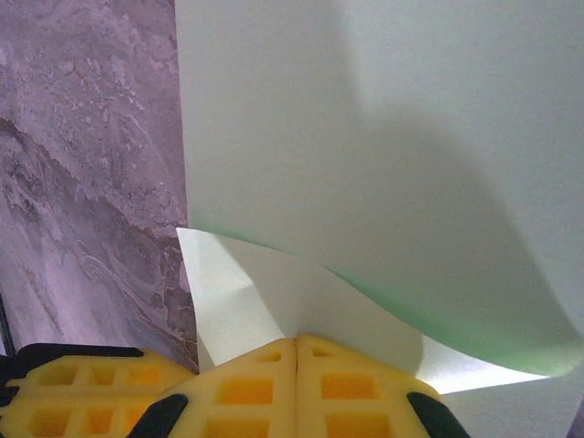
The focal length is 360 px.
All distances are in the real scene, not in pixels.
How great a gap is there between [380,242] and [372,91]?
2.9 cm

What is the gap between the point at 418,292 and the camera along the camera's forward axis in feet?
0.229

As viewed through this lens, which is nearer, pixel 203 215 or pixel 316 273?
pixel 316 273

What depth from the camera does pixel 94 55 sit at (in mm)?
129

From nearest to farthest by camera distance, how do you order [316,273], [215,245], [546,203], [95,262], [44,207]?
1. [546,203]
2. [316,273]
3. [215,245]
4. [95,262]
5. [44,207]

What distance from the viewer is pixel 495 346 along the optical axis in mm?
63

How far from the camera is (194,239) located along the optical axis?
0.114 m

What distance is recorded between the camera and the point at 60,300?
22.8 centimetres

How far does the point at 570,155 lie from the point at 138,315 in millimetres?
160

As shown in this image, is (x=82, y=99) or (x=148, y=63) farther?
(x=82, y=99)

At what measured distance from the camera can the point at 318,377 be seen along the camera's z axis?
0.069 meters

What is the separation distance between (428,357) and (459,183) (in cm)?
3.5

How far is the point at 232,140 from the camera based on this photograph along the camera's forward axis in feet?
0.307

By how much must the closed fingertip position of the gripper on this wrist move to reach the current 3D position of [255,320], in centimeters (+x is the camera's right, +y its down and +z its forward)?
(-1.2, -0.6, 1.0)

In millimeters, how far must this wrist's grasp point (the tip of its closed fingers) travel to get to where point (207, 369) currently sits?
49

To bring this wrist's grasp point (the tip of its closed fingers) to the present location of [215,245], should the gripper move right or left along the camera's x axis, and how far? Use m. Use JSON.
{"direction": "left", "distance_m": 0.024}

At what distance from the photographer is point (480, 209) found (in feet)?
0.196

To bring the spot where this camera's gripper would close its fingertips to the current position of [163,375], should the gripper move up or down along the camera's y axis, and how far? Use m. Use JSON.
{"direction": "down", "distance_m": 0.020}

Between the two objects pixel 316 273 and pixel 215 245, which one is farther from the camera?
pixel 215 245

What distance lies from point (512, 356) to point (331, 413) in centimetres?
3.3

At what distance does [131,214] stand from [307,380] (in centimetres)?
10.2

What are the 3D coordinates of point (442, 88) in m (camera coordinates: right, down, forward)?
(0.025, -0.022, 0.059)

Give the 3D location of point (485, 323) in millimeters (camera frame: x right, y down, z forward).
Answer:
(34, 19, 63)

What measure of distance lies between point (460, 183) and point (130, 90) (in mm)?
109

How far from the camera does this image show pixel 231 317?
0.111 metres

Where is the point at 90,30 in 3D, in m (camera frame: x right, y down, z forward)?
(-0.073, -0.068, 0.126)

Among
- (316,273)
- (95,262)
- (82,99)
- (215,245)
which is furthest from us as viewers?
(95,262)
